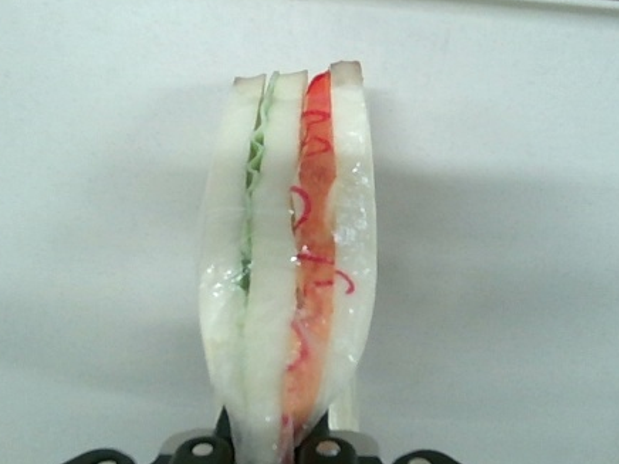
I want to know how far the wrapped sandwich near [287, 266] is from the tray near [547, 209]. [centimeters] approx. 16.1 centimetres
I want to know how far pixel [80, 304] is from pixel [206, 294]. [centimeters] approx. 13.9 centimetres
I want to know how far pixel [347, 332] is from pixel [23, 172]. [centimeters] approx. 17.7 centimetres
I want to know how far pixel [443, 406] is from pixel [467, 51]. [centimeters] approx. 17.5 centimetres
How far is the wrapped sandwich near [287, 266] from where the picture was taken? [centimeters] approx. 14.8 centimetres
